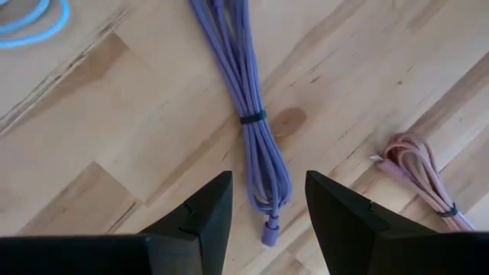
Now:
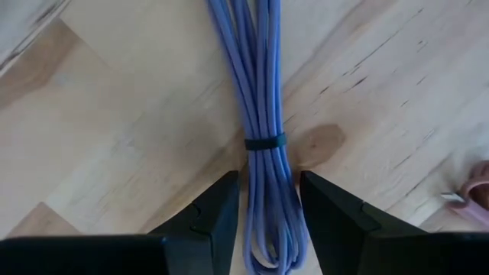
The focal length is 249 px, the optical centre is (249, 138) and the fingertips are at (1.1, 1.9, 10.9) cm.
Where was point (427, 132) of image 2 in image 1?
[360, 113]
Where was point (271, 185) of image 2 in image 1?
[262, 148]
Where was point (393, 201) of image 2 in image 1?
[339, 162]
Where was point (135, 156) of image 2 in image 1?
[161, 130]
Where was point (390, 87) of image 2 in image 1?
[336, 83]
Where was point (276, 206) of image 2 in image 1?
[267, 162]
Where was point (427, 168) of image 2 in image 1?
[361, 138]
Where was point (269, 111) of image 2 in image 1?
[255, 98]
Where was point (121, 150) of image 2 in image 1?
[152, 124]
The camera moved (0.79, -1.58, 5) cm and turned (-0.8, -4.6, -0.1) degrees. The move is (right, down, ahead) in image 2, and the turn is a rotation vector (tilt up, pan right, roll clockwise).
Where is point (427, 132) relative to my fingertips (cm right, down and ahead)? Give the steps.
Match in image 1: (360, 113)
Lens distortion: small
Corrected for the turn = (360, 113) rotated by (0.8, 4.6, 0.1) degrees = (385, 109)
Disparity in x = 385 − 427 = -42 px
Pixels from centre = 385 − 249 = 136 px
Depth = (focal length × move right − pixels from centre × move ahead) / disparity = (249 × 0.79 − 136 × 5) / (-42) = (196.71 − 680) / (-42) = -483.29 / (-42) = 11.5 cm
Right of the camera = (x − centre x) × depth / focal length = (427 − 249) × 11.5 / 249 = 8.2 cm
Down from the camera = (y − centre y) × depth / focal length = (132 − 138) × 11.5 / 249 = -0.3 cm
From the fingertips = (right, down, depth) − fingertips = (8.2, -0.3, 11.5) − (1.1, 1.9, 10.9) = (7.1, -2.2, 0.6) cm
If I closed now, would that point be between the fingertips? no
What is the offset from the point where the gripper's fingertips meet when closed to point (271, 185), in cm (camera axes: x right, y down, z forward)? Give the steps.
Match in image 1: (262, 148)
Lens distortion: small
Corrected for the turn = (262, 148) rotated by (0.8, 4.6, 0.1) degrees = (282, 145)
Disparity in y = 145 − 185 = -40 px
Pixels from centre = 145 − 138 = 7 px
Depth = (focal length × move down − pixels from centre × move ahead) / disparity = (249 × (-1.58) − 7 × 5) / (-40) = (-393.42 − 35) / (-40) = -428.42 / (-40) = 10.7 cm
Right of the camera = (x − centre x) × depth / focal length = (271 − 249) × 10.7 / 249 = 0.9 cm
Down from the camera = (y − centre y) × depth / focal length = (185 − 138) × 10.7 / 249 = 2.0 cm
From the fingertips = (right, down, depth) − fingertips = (0.9, 2.0, 10.7) − (1.1, 1.9, 10.9) = (-0.2, 0.1, -0.2) cm
If I closed now, would that point be between the fingertips? yes
